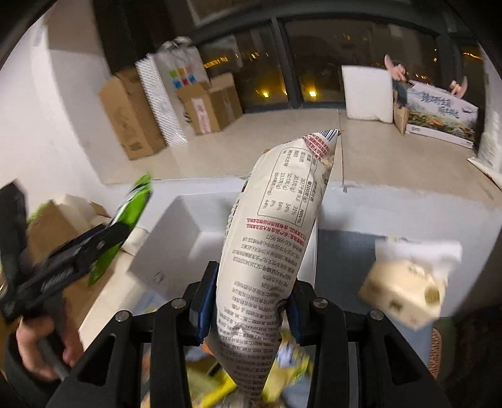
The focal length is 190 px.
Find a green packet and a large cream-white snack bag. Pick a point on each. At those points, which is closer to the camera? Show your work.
Green packet: pixel (128, 214), depth: about 16.7 cm
Large cream-white snack bag: pixel (274, 213), depth: about 8.4 cm
Depths: 8.4 < 16.7
Closer: large cream-white snack bag
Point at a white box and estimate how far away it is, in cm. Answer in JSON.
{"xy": [173, 258], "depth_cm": 37.9}
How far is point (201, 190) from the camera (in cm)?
43.4
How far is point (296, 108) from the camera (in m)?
0.701
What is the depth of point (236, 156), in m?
0.456
